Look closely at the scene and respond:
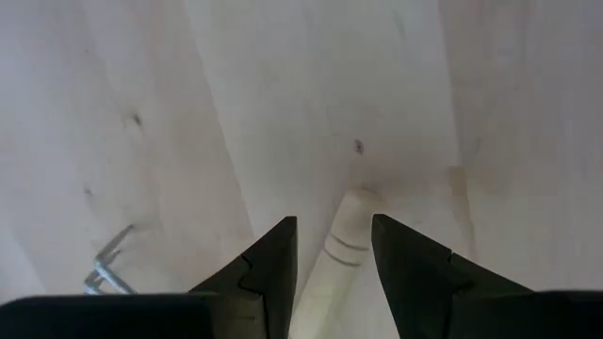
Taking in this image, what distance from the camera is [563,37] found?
10.3cm

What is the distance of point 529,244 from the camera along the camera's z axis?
0.407ft

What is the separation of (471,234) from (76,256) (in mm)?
202

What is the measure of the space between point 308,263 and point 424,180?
65mm

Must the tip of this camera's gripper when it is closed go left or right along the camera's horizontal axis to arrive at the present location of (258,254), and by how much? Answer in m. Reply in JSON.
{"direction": "left", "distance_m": 0.021}

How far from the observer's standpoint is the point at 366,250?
138mm

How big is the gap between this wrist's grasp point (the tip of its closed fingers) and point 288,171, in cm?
3.5

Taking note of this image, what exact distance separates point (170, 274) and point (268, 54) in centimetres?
12.2

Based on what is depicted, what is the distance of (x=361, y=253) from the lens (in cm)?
13.8

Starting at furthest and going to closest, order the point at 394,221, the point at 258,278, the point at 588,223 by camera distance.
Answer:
the point at 588,223 > the point at 394,221 > the point at 258,278

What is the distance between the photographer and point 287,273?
0.270 ft

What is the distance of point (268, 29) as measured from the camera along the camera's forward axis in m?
0.120

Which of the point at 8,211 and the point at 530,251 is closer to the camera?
the point at 530,251

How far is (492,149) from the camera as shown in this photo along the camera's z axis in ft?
0.384

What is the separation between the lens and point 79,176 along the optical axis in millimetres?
154

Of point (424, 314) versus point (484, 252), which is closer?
point (424, 314)

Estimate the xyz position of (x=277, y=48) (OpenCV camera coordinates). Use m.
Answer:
(-0.011, -0.049, 0.121)

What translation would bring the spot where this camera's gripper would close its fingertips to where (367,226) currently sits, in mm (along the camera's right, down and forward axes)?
(18, 5, 25)

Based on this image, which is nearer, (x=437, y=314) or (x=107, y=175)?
(x=437, y=314)

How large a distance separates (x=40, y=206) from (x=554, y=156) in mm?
244

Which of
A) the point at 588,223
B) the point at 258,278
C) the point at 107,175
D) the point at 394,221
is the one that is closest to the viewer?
the point at 258,278

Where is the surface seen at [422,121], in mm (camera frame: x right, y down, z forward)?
(46, -20, 119)

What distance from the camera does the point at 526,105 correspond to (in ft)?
0.364

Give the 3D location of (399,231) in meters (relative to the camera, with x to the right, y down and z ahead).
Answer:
(0.028, 0.017, 0.090)

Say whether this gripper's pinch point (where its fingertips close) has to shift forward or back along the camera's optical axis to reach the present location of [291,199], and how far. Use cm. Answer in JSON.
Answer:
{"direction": "forward", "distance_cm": 2.8}

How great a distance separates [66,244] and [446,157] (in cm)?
19.9

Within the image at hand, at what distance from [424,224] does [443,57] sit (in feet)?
0.219
